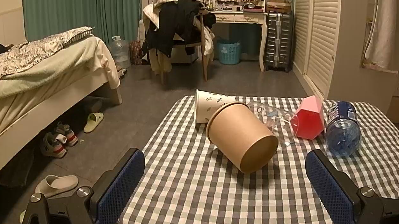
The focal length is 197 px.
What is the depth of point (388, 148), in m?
0.284
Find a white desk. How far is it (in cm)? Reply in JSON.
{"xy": [242, 18], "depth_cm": 205.8}
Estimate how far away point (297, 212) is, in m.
0.205
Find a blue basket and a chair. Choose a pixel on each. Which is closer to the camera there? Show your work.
Blue basket: at (229, 52), depth ≈ 241.7 cm
Chair: at (205, 59), depth ≈ 185.4 cm
Comparison: 185.4 < 241.7
Closer to the camera: chair
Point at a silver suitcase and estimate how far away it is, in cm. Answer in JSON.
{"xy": [278, 41], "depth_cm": 210.4}
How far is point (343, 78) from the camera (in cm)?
108.9
